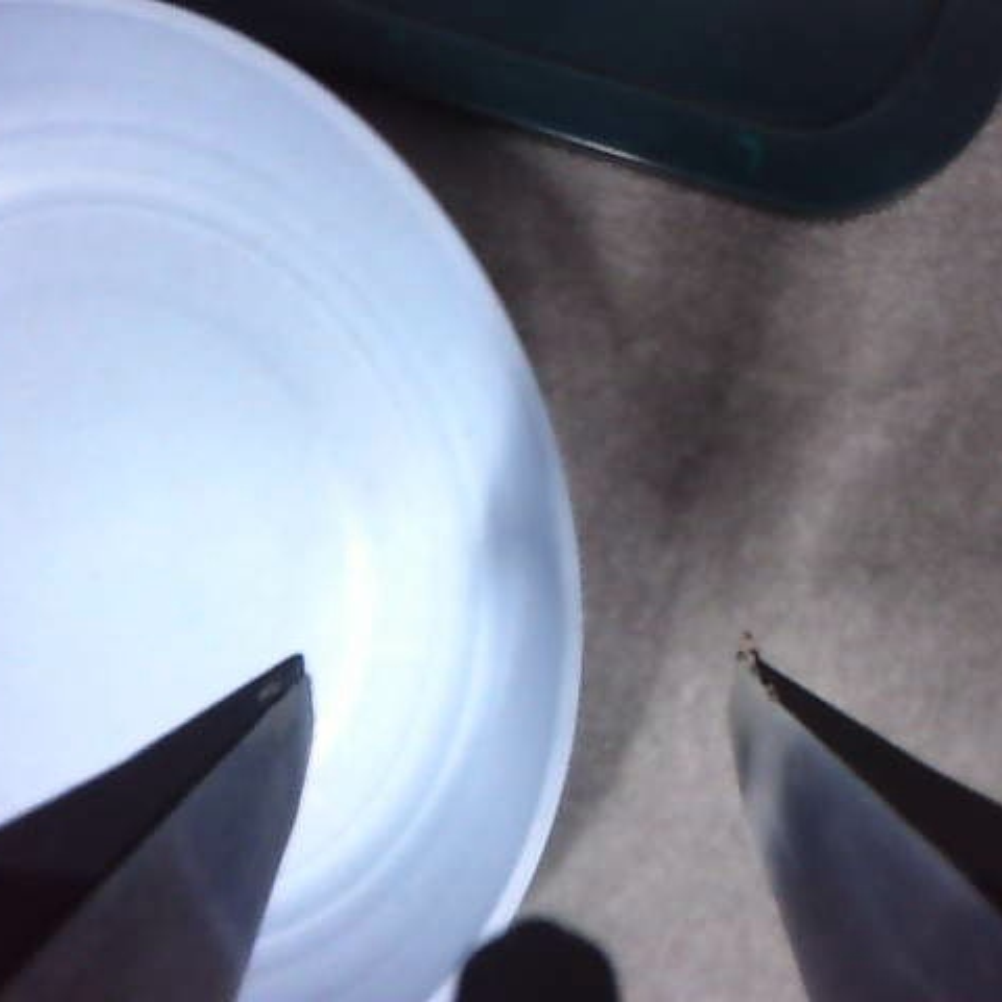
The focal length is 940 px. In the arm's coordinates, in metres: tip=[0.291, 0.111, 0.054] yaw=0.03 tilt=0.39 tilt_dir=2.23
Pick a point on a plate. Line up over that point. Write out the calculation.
Plate: pixel (197, 418)
Spot straight below the gripper: (568, 671)
Gap right in the picture ≈ -0.074 m
Gap up in the picture ≈ 0.040 m
Picture right, in the arm's axes = (cos(yaw), sin(yaw)) = (cos(0.03), sin(0.03)) = (1.000, 0.030)
Picture up, in the arm's axes = (-sin(yaw), cos(yaw)) = (-0.030, 1.000)
Move = gap right × picture right + gap up × picture up = -0.074 × (1.000, 0.030) + 0.040 × (-0.030, 1.000) = (-0.075, 0.038) m
New position = tip + move = (0.291, 0.111) + (-0.075, 0.038) = (0.216, 0.149) m
Distance to move = √((-0.075)² + 0.038²) = 0.084 m
Lined up already (within 0.02 m)? 0.084 ≥ 0.02, so no
